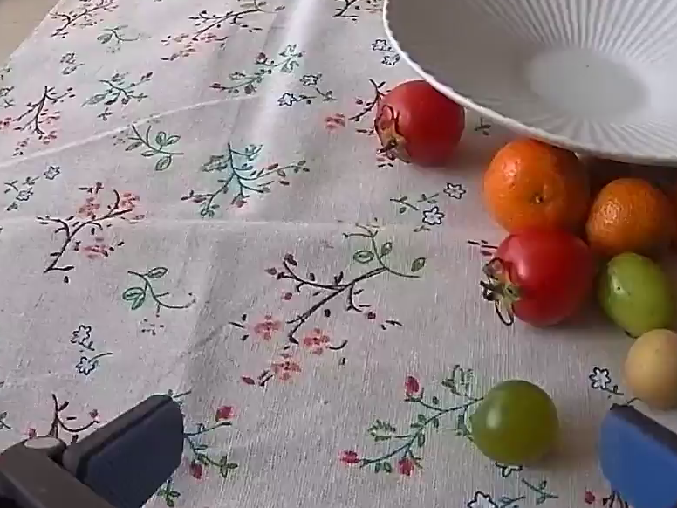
Query: For someone standing behind the camera and looking the same way, is the round dark green fruit at (515, 425) to their right or left? Format: JSON
Result: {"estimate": "right"}
Query: If this image were rotated 180 degrees, on which side of the round dark green fruit at (515, 425) would the small tan fruit at (660, 359) be, left or right? Format: JSON
Result: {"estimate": "left"}
Query: If an object at the centre and the white ribbed plate at (597, 51) were listed from left to right, would the white ribbed plate at (597, 51) be listed after or before the centre object? Format: JSON
Result: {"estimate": "after"}
Query: Does the white ribbed plate at (597, 51) appear somewhere other than right of the photo's centre? Format: JSON
Result: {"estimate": "no"}
